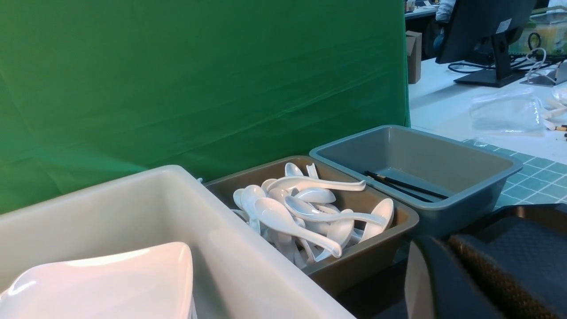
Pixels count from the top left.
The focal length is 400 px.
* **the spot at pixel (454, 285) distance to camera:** 91 mm
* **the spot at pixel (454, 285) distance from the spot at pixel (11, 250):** 594 mm
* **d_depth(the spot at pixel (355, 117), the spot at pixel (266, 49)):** 167 mm
